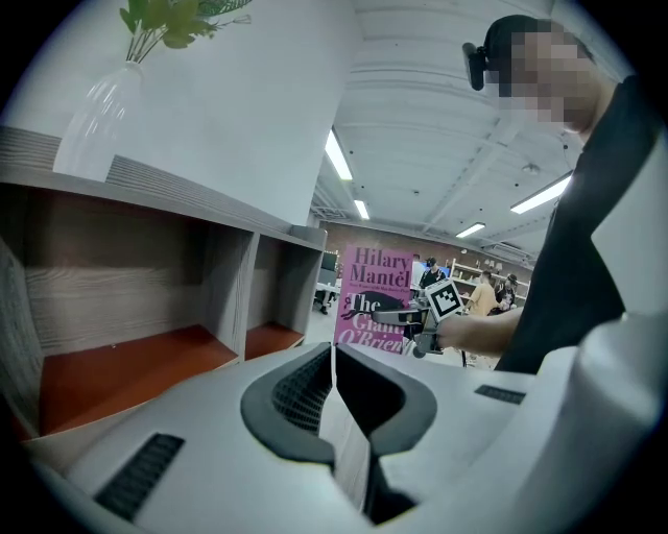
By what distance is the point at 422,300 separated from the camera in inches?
12.59

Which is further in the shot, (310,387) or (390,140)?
(390,140)

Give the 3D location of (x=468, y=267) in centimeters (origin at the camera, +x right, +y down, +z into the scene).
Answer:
(367.1, 1.8, 358.0)

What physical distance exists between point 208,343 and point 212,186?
0.274m

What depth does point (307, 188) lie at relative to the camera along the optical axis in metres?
0.512

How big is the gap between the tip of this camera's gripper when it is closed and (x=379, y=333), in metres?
0.277

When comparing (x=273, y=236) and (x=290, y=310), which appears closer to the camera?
(x=273, y=236)

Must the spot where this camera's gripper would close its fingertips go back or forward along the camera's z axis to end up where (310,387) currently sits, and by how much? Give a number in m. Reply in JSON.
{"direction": "back", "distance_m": 0.030}

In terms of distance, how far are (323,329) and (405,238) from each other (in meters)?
3.206

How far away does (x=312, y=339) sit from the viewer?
7.858ft

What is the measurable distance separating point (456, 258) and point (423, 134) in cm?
367.1

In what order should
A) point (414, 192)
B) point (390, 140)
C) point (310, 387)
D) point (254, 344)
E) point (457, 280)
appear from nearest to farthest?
point (310, 387)
point (254, 344)
point (390, 140)
point (414, 192)
point (457, 280)

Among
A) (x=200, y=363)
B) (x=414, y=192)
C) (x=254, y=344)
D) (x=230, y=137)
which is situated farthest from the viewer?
(x=414, y=192)

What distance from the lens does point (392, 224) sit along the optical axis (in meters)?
4.079

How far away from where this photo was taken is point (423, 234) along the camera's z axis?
13.099 feet

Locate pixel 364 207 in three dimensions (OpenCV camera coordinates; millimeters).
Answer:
(682, -1352, 3389)

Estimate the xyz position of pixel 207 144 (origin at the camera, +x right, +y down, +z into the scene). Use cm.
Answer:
(-21.5, -20.8, 18.2)

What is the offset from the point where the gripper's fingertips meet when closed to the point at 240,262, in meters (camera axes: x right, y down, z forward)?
(-0.144, -0.060, 0.099)

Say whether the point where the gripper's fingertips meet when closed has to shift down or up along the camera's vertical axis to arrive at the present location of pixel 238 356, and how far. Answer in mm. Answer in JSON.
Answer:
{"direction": "down", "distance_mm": 91}

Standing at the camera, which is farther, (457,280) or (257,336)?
(457,280)

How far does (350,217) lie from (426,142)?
2.967m

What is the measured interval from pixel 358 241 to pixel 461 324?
13.828 ft

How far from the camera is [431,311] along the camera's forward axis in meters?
0.286

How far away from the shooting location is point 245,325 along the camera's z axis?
21.9cm

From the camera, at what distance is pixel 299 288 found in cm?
45.7

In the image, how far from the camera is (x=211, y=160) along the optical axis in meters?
0.201

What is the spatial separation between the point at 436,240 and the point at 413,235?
26.63 inches
